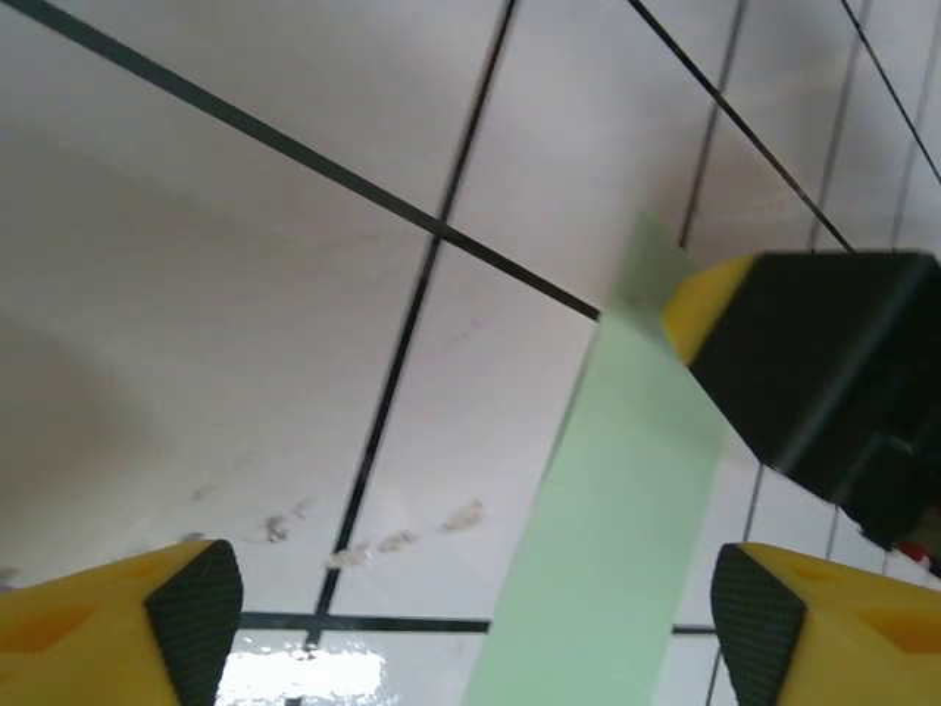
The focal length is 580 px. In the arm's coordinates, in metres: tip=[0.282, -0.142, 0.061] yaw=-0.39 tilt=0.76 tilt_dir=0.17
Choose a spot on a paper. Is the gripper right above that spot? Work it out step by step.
Paper: pixel (619, 515)
Going straight down, the gripper lands at: (330, 488)
Error right in the picture: about 0.108 m
Error up in the picture: about -0.030 m
Picture right, in the arm's axes = (cos(yaw), sin(yaw)) = (cos(-0.39), sin(-0.39)) = (0.925, -0.380)
Picture up, in the arm's axes = (-sin(yaw), cos(yaw)) = (0.380, 0.925)
Move = error right * picture right + error up * picture up = 0.108 * (0.925, -0.380) + (-0.030) * (0.380, 0.925) = (0.088, -0.069) m
Goal = tip + move = (0.282, -0.142) + (0.088, -0.069) = (0.370, -0.211) m
Distance to move = sqrt(0.088^2 + (-0.069)^2) = 0.112 m
Lined up (within 0.02 m)? 0.112 >= 0.02, so no
